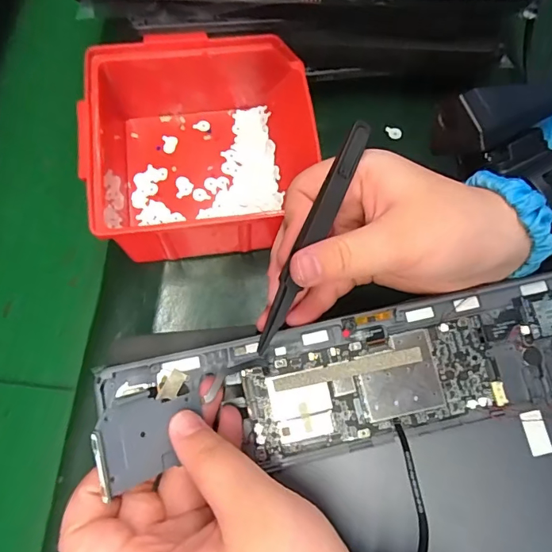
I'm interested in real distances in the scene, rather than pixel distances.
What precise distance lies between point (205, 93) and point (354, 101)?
0.363 ft

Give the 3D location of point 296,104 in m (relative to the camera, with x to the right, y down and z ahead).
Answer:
(0.013, -0.113, 0.299)

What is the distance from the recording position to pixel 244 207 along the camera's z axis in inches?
12.03

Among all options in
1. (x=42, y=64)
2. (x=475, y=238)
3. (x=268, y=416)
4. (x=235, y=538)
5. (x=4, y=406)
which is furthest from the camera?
(x=42, y=64)

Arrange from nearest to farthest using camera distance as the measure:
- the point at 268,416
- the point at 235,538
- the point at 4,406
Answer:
the point at 235,538 → the point at 268,416 → the point at 4,406

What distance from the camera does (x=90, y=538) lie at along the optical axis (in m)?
0.155

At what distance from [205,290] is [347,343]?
0.362 feet

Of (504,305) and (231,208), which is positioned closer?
(504,305)

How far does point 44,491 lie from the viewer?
0.292 m

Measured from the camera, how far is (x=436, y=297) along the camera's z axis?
232mm

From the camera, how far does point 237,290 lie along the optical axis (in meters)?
0.299

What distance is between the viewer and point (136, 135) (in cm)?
32.0

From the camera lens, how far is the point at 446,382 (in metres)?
0.226

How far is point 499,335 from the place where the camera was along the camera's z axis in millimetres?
231

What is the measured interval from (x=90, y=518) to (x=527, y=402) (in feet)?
0.667

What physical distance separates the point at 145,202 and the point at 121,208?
0.016 meters

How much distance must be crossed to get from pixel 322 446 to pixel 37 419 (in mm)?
191

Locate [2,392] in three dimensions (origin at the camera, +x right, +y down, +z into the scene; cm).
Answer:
(-17.5, 7.5, 29.0)

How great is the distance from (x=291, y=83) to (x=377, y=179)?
130 mm

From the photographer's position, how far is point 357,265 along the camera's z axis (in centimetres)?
19.4

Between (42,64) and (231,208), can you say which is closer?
(231,208)

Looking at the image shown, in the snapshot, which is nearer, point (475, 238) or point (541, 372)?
point (475, 238)

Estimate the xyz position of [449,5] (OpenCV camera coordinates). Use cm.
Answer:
(9.9, -15.4, 25.9)
